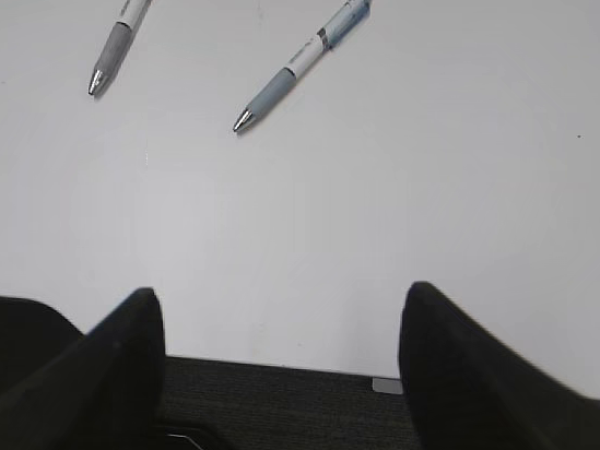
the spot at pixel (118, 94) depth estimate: 0.35 metres
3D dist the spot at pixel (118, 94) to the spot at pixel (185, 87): 0.04 metres
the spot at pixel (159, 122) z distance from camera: 0.34 metres
